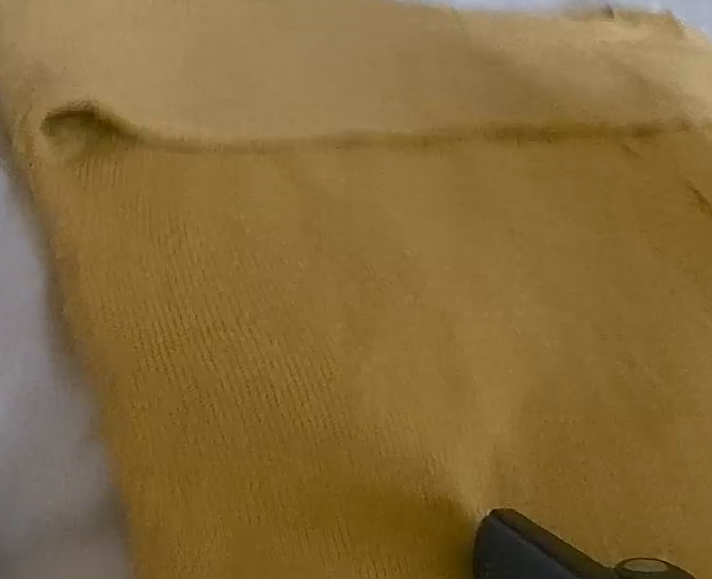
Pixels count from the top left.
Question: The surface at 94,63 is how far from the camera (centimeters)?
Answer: 21.7 cm

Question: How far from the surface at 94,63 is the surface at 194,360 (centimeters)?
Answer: 11.6 cm

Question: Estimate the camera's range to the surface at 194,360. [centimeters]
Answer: 14.6 cm

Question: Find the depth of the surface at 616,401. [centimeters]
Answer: 16.8 cm

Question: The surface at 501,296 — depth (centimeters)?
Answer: 18.4 cm

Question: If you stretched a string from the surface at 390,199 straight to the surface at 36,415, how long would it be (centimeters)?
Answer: 10.7 cm

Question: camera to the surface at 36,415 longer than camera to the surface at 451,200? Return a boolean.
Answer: false

